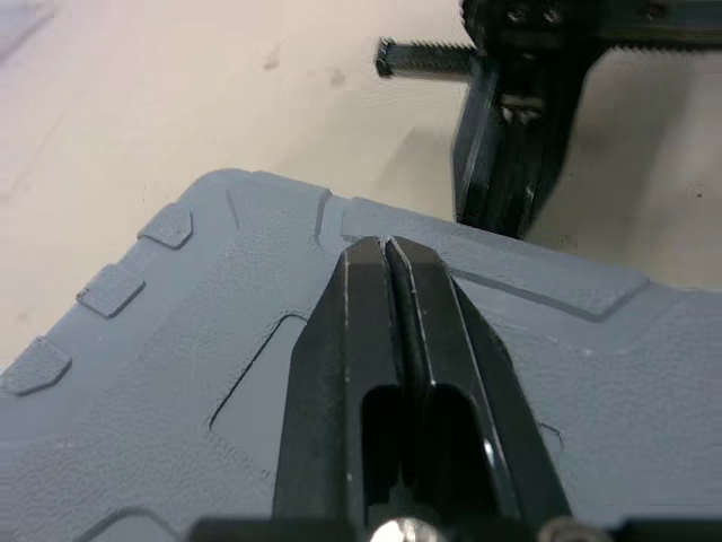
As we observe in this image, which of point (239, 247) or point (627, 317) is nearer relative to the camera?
point (627, 317)

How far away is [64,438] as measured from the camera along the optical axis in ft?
0.31

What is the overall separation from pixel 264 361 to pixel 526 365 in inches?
2.17

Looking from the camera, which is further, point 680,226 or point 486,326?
point 680,226

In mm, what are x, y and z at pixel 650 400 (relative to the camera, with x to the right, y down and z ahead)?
(52, 23, 78)

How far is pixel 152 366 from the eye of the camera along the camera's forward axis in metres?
0.10

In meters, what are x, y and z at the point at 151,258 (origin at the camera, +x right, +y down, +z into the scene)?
(-0.061, -0.003, 0.129)

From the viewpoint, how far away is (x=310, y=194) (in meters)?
0.13

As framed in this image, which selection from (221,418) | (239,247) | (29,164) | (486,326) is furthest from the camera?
(29,164)

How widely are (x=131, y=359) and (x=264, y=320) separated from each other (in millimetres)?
34

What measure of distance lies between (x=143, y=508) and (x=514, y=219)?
11.8cm

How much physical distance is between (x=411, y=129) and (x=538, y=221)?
77mm

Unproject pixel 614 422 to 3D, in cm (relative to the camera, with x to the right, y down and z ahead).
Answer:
(4.5, 2.7, 7.7)

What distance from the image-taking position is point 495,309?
0.10 meters

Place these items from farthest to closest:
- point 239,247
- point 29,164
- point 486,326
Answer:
point 29,164
point 239,247
point 486,326

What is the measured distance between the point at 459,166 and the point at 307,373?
102mm

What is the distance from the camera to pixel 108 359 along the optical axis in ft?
0.35

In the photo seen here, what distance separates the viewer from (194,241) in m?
0.13

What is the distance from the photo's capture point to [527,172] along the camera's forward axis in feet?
0.45

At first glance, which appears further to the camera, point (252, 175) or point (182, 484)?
point (252, 175)

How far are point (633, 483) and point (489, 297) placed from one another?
44 millimetres

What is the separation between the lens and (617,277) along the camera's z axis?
93 mm

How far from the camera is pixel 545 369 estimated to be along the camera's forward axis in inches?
3.35
